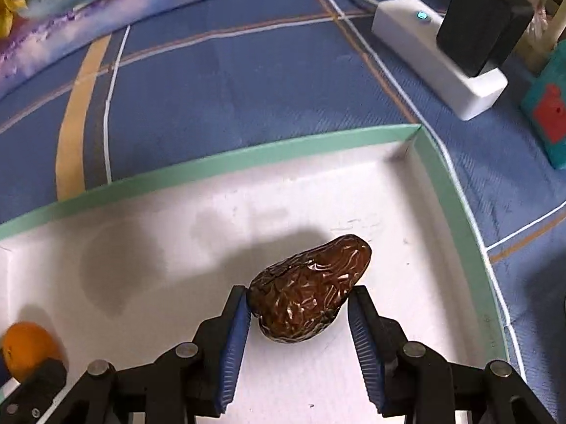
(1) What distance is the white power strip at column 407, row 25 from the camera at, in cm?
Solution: That's 17.6 cm.
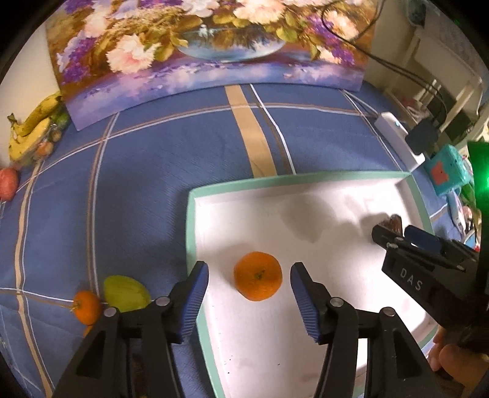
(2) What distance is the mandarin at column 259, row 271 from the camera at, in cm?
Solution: That's 12.8 cm.
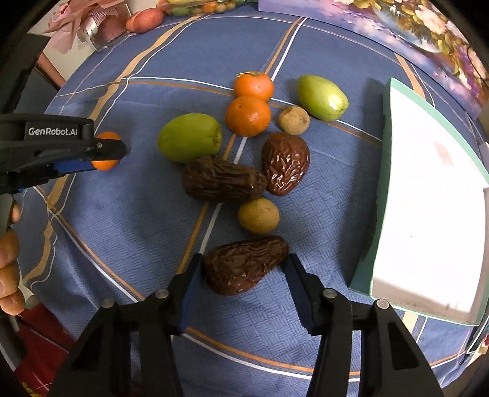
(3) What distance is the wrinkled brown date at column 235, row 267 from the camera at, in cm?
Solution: That's 10.2 cm.
